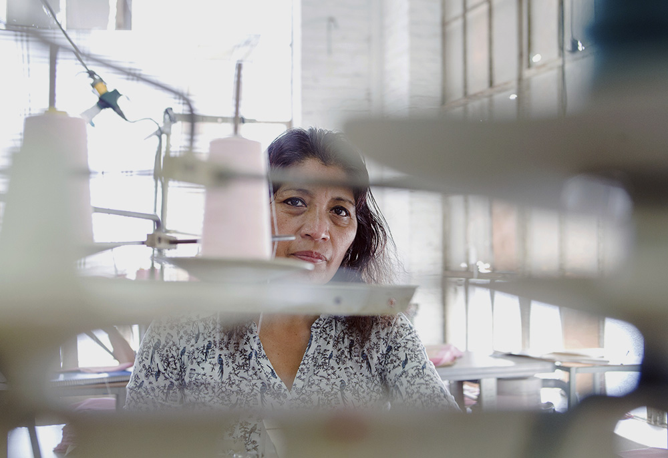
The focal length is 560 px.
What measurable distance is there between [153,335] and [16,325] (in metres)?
0.64

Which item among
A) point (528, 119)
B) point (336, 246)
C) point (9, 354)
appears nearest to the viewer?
point (9, 354)

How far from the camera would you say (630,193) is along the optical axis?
30 cm

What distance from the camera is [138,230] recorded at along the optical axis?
0.35m

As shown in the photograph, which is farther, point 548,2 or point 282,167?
point 548,2

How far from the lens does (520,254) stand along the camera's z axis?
30cm

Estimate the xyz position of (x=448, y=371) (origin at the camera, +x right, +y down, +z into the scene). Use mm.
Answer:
(391, 487, 1903)

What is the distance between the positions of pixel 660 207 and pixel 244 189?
0.22 meters

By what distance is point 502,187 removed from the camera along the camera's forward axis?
0.29 metres

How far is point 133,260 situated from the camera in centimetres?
31

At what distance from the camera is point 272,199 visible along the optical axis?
39 cm

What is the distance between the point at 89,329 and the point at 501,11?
9.23ft

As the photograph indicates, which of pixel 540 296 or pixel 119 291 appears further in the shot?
pixel 540 296

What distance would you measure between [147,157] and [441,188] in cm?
18

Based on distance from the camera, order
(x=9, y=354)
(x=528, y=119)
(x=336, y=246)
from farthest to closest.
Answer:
(x=336, y=246) > (x=528, y=119) > (x=9, y=354)

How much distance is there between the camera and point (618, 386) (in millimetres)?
302

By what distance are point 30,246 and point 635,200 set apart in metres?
0.29

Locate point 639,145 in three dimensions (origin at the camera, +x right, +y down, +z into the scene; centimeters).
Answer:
(16, -4, 28)

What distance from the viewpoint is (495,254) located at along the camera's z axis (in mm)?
329

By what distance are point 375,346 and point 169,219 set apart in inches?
23.9

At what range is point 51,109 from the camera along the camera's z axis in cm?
28

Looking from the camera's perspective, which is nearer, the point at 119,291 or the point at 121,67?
the point at 119,291

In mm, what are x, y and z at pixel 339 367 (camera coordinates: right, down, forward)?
(8, 208, 837)
